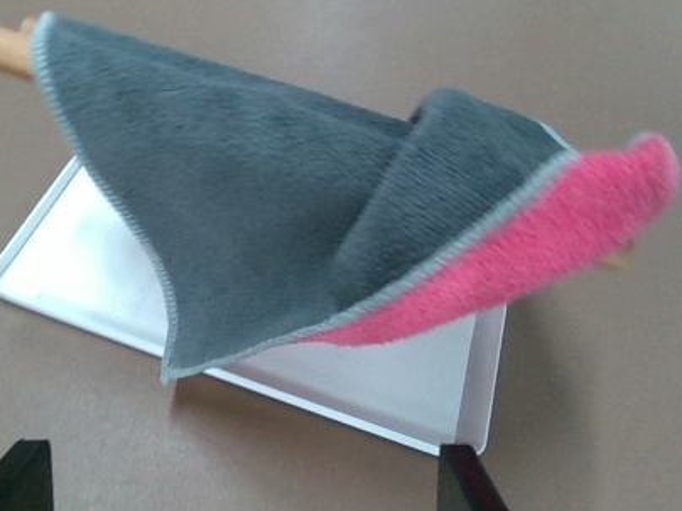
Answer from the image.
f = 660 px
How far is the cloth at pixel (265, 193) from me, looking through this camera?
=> 21.6 centimeters
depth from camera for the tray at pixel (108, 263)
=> 31.7 centimeters
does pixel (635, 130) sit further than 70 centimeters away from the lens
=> no
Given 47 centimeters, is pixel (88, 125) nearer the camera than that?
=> yes
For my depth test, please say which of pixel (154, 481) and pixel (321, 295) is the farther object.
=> pixel (154, 481)
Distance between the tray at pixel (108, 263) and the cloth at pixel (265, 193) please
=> 13.7 centimeters
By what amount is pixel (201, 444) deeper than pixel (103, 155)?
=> 5.9 centimeters
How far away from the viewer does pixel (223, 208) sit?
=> 22.5 centimeters
